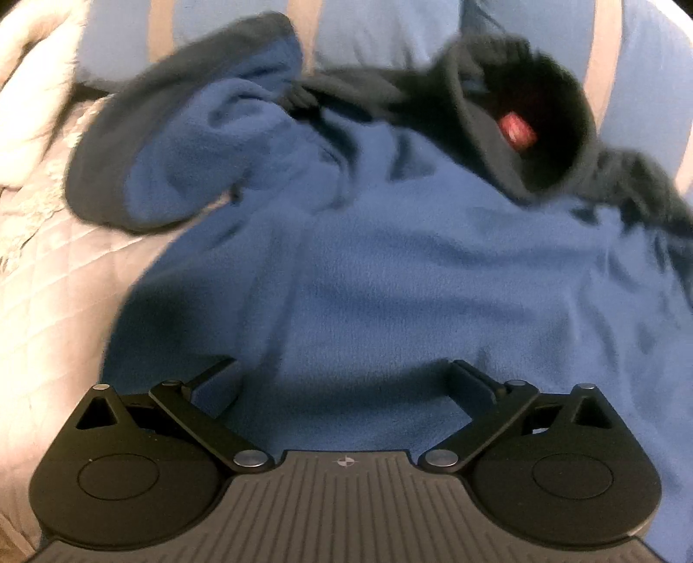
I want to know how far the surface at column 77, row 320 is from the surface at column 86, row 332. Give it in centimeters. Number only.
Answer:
1.7
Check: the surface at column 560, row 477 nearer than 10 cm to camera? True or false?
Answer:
true
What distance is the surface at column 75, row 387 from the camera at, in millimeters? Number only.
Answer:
141
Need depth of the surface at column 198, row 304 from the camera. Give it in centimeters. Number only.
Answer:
14.1
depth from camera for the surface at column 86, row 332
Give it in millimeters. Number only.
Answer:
163
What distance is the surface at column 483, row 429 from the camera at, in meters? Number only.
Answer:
0.069
